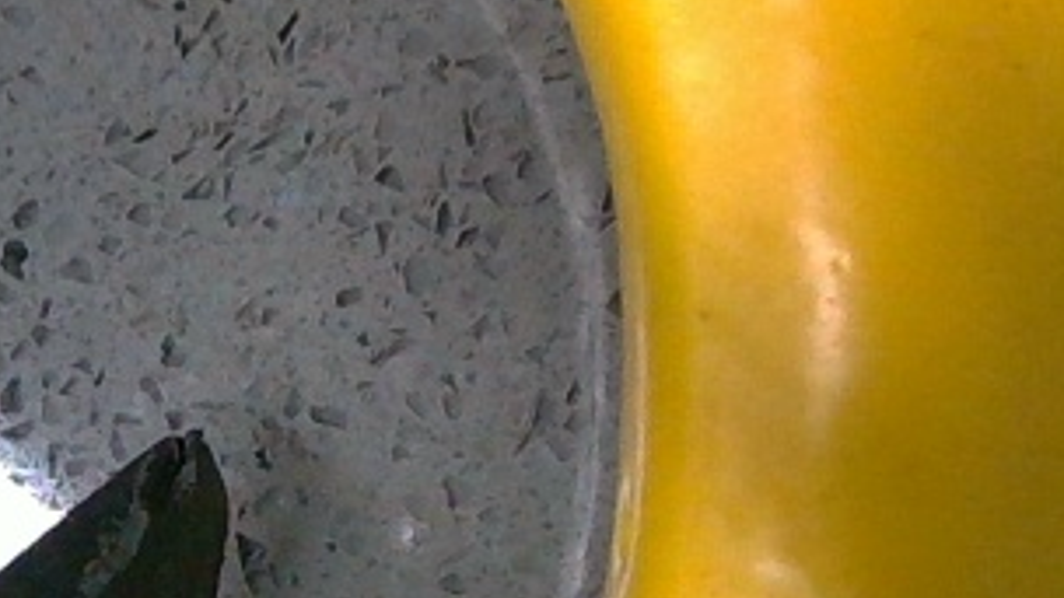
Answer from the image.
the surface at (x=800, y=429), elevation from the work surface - 38 mm
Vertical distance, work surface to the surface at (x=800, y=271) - 38 mm
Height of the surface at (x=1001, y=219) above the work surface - 39 mm
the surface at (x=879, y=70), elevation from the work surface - 39 mm
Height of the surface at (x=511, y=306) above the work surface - 0 mm
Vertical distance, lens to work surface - 125 mm
